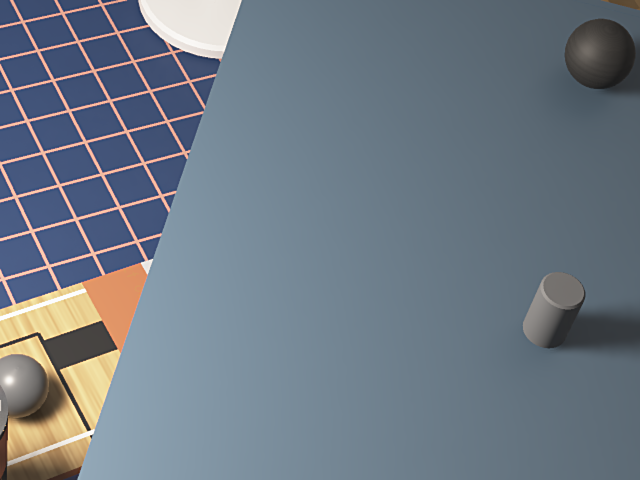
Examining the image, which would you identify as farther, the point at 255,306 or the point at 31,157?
the point at 31,157

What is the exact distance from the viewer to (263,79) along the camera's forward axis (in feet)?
2.897

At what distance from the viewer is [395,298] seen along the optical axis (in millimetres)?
803

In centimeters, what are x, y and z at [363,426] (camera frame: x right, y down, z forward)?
(2.0, 8.8, 75.3)

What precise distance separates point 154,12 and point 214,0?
1.98 inches

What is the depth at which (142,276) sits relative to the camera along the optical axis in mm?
1093

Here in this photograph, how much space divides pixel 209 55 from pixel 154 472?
564 mm

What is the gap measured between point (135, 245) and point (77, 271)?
1.82 inches

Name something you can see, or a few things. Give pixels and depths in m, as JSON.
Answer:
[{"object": "ball", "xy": [600, 53], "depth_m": 0.891}]

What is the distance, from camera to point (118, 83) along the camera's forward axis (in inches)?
47.28

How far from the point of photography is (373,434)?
75.1 centimetres

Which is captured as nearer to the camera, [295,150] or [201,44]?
[295,150]

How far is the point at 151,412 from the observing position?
0.739 m

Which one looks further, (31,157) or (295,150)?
(31,157)

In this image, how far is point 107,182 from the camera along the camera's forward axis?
114.0 centimetres

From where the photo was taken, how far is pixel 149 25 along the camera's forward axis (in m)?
1.239

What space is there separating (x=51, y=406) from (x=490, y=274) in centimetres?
33.5

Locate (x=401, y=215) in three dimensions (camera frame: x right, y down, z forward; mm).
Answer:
(43, -13, 838)
